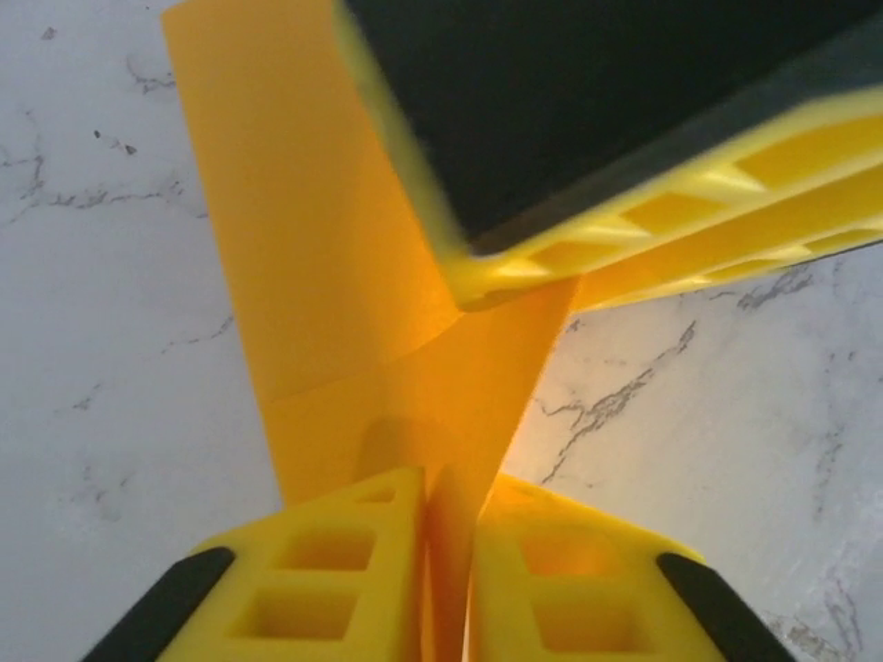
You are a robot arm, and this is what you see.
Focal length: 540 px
(1) Up-down offset from the TCP line to the folded paper at (318, 276), per the wrist camera? I need it in millimetres.
Solution: 26mm up
(2) Which way to the folded paper at (318, 276) from the tool tip, left or right?
Solution: Left
(3) remaining end effector advance to the folded paper at (318, 276)? I need it in millimetres.
Solution: 36mm
